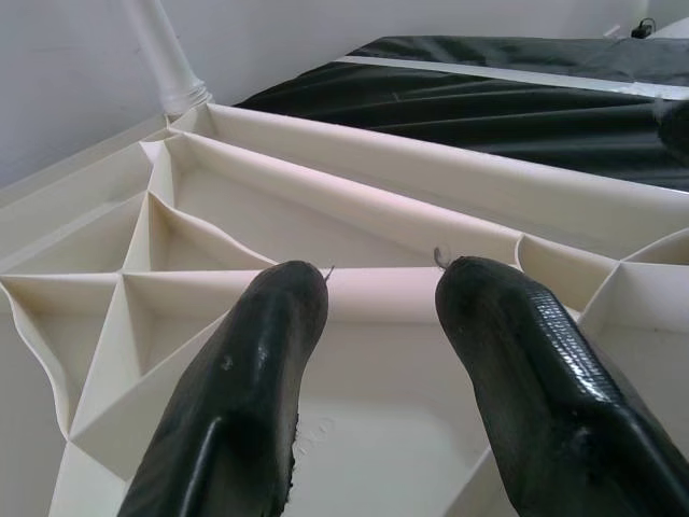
Are the camera and point (126, 307) separated by more than 400 mm? Answer yes or no. No
Could you tell me how far apart point (531, 310) and point (126, 307) really are (mm)? Leave out the unit. 220
Which one is less deep in the scene, point (271, 229) or point (216, 176)? point (271, 229)
Compute the depth of point (407, 209) in camera coordinates. Answer in mm. Leave out the unit. 249
